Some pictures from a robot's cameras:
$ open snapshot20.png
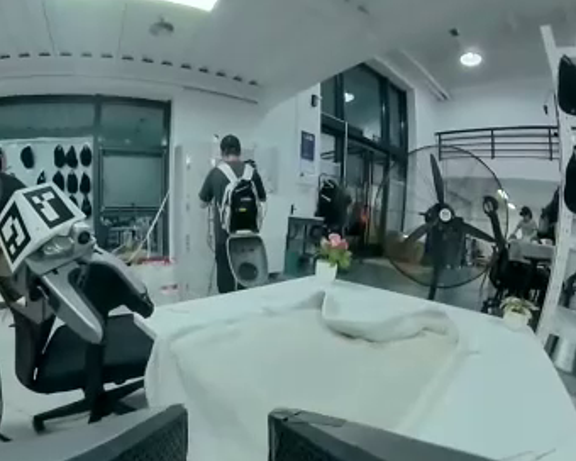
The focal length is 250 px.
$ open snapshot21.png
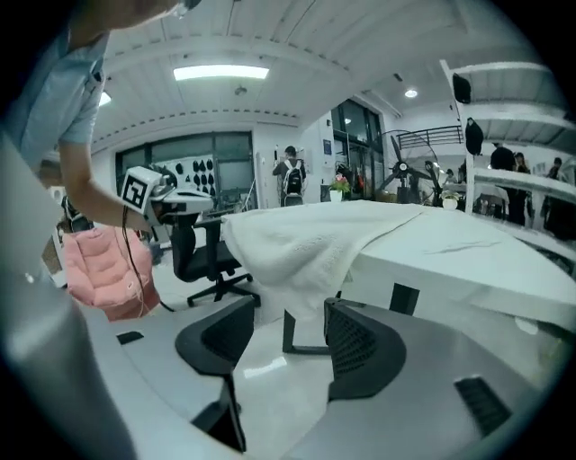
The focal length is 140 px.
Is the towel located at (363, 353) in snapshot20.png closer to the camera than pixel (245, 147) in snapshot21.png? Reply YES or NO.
YES
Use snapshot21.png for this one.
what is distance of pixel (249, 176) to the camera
3.22m
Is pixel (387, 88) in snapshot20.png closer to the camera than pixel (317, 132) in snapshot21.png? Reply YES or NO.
NO
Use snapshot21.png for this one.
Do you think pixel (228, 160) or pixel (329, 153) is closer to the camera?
Pixel (228, 160)
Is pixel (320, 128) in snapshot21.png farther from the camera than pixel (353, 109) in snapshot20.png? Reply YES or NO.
NO
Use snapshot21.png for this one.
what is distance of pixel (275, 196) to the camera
2.86m
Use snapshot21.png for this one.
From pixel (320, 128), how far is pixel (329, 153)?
0.79m
